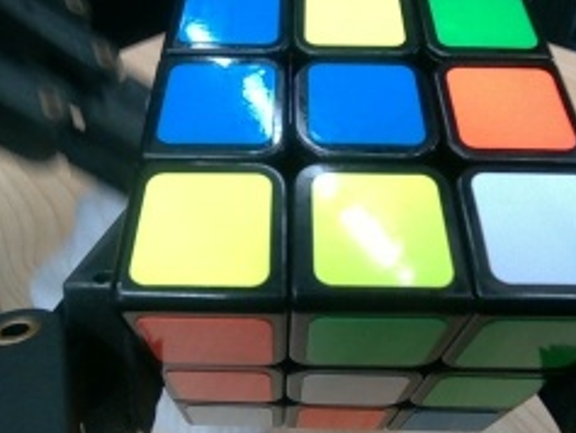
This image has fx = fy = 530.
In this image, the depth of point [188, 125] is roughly 0.07 metres.
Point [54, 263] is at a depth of 0.27 metres.
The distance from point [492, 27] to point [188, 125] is 0.05 metres.
